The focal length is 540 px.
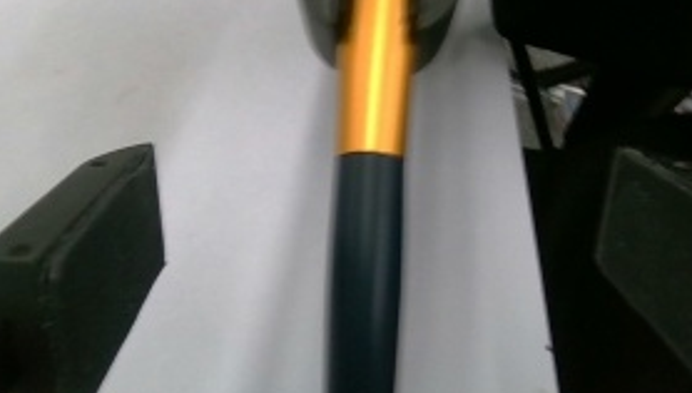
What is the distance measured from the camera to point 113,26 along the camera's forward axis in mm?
270

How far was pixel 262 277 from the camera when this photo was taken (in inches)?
8.41

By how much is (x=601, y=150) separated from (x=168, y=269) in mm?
247

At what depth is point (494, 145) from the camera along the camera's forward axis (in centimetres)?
28.7

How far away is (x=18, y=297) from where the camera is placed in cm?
6.3

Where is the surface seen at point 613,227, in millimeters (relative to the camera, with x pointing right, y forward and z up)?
(47, 96, -5)

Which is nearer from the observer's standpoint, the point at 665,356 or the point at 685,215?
the point at 685,215

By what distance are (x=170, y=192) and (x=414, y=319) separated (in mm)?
113

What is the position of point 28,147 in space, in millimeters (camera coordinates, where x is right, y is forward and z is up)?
(-132, 219, 20)

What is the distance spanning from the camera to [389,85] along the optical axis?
0.104 m

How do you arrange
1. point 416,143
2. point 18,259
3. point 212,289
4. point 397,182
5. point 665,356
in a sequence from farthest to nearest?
point 416,143
point 665,356
point 212,289
point 397,182
point 18,259

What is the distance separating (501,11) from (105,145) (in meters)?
0.252

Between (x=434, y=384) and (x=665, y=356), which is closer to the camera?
(x=434, y=384)

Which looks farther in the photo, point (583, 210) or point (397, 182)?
point (583, 210)

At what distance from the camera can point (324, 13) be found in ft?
0.325

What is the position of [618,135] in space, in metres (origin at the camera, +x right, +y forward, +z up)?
(0.162, 0.325, 0.037)

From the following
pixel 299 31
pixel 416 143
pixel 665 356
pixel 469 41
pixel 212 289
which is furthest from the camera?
pixel 469 41

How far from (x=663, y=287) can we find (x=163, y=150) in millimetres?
201

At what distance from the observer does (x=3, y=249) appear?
0.065 meters

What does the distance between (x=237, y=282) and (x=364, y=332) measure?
4.81 inches

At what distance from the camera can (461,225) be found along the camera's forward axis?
25.3 cm

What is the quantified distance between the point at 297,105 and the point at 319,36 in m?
0.166

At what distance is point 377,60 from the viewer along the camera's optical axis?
0.104 m
